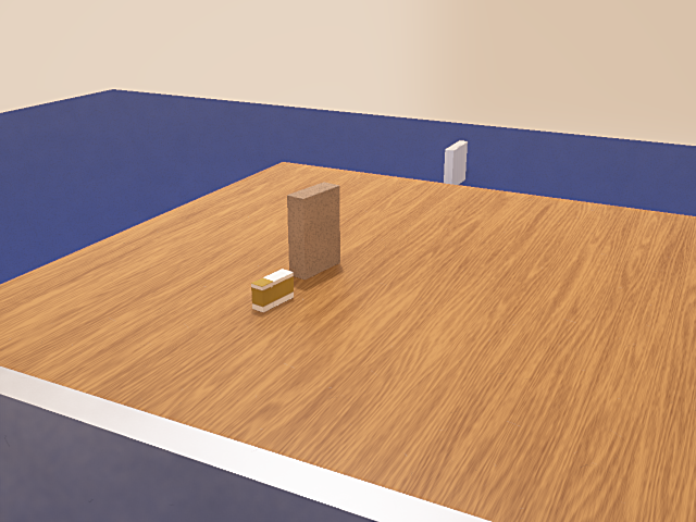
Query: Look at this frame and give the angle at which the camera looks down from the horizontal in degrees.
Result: 22 deg.
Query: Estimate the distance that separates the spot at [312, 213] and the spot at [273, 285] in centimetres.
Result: 13.4 cm.
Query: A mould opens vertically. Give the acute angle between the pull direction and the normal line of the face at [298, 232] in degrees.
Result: 90 deg.
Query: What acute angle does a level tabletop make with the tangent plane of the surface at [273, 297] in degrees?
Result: 90 deg.
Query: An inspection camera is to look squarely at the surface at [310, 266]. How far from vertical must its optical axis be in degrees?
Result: 90 deg.
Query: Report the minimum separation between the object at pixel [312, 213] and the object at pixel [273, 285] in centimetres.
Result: 5.6 cm.
